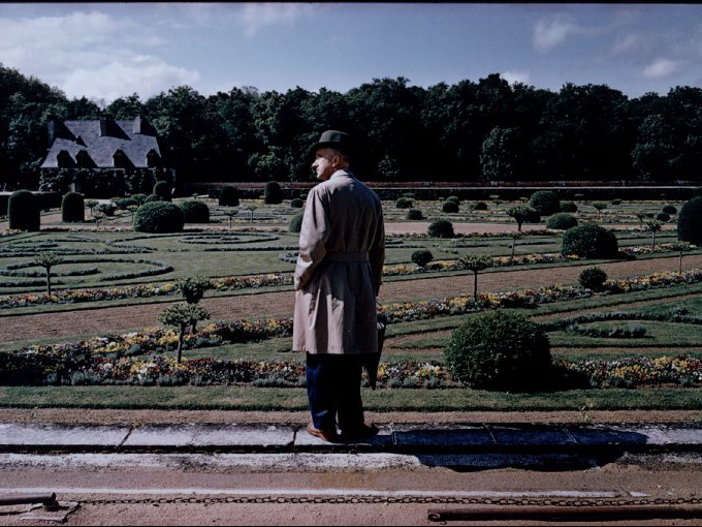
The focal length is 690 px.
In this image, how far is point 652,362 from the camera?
7.05 m

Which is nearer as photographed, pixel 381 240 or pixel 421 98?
pixel 381 240

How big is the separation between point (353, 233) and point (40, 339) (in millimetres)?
6188

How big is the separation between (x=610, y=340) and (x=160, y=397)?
5620 mm

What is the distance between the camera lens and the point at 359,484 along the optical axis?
3.95 m

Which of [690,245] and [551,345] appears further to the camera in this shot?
[690,245]

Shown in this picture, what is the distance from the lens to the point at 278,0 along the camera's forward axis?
2774mm

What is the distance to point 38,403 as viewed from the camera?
548 cm

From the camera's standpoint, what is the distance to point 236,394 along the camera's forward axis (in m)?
5.89

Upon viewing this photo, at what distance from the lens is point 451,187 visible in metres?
45.0

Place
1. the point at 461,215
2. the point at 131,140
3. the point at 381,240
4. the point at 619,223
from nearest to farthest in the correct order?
1. the point at 381,240
2. the point at 619,223
3. the point at 461,215
4. the point at 131,140

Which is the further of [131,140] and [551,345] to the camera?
[131,140]

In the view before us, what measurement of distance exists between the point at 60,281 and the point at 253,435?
10485mm

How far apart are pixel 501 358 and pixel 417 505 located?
109 inches

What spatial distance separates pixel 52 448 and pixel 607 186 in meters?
45.8

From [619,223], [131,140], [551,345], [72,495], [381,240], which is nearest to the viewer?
[72,495]

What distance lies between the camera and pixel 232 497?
3.70m

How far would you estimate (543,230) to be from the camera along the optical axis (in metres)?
23.2

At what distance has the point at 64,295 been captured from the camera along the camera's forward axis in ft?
38.8

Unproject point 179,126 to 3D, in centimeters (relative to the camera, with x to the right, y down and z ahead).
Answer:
(-1286, -1023, 5164)

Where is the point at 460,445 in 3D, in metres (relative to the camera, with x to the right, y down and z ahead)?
(0.70, 1.15, 4.40)

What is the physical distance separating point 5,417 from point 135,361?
223 cm

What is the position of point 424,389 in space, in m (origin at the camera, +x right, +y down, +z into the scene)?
(0.68, 1.16, 6.40)
